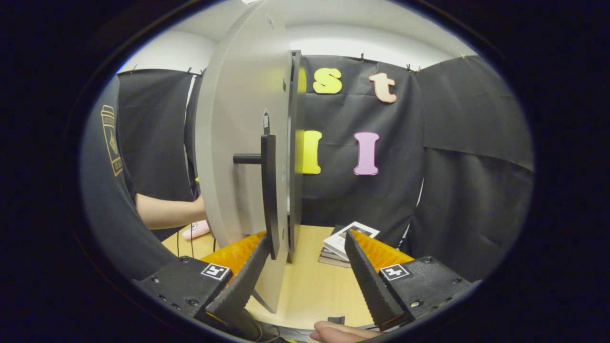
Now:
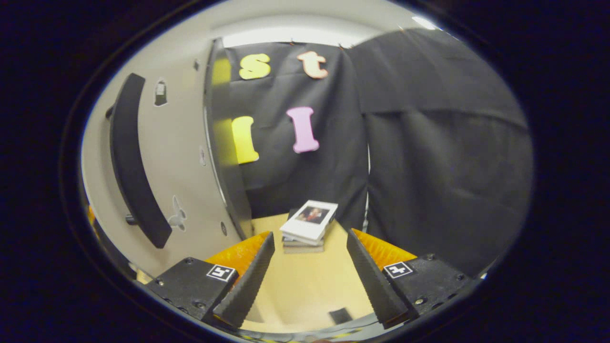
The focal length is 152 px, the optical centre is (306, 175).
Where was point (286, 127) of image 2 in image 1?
[351, 149]
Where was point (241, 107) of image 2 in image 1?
[313, 121]
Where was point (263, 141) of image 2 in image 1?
[327, 157]
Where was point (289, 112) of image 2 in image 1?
[356, 135]
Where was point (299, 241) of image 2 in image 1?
[336, 255]
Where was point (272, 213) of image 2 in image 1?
[319, 224]
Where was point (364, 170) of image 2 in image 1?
[412, 202]
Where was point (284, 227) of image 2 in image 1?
[327, 240]
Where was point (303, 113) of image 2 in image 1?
[370, 138]
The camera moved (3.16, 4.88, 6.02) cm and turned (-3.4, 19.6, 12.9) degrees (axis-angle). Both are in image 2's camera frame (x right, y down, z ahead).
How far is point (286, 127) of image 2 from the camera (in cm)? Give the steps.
Same point in image 1: (351, 149)
Lens distortion: too large to triangulate
Estimated depth ≈ 75.3 cm
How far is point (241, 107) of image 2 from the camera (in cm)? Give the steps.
Same point in image 1: (313, 121)
Lens distortion: too large to triangulate
Estimated depth ≈ 68.2 cm
